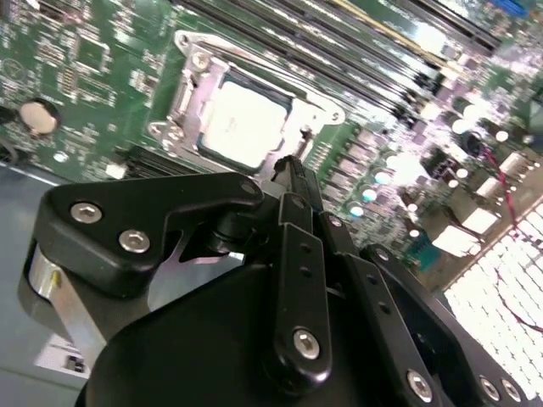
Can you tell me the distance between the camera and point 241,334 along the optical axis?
0.228 ft

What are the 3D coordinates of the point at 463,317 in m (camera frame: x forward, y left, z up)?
(0.202, -0.117, -0.071)

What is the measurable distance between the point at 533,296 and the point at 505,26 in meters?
0.139

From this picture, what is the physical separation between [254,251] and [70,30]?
6.52 inches

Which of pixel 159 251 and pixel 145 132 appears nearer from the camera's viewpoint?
pixel 159 251

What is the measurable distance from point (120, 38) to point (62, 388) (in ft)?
0.570

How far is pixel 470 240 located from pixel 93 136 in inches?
9.75

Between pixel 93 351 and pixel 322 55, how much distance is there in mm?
170

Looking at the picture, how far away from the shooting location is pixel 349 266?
0.100m

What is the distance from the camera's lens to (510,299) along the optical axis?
18.0 cm

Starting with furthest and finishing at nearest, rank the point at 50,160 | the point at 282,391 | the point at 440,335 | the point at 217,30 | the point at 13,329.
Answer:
the point at 50,160
the point at 217,30
the point at 13,329
the point at 440,335
the point at 282,391

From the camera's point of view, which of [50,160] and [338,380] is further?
[50,160]

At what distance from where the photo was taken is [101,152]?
0.220 meters

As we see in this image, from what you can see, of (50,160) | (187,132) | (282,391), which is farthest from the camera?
(50,160)

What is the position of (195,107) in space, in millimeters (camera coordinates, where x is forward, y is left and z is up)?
(194, 43, 54)

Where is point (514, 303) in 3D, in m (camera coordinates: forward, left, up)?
(0.176, -0.130, -0.055)

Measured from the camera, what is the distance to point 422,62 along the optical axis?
0.591ft

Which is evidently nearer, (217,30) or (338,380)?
(338,380)

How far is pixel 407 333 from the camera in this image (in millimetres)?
82

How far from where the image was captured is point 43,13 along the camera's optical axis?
0.543 feet

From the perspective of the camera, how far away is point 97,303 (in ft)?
0.224

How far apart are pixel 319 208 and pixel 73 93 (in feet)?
0.546

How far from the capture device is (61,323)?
0.259 feet
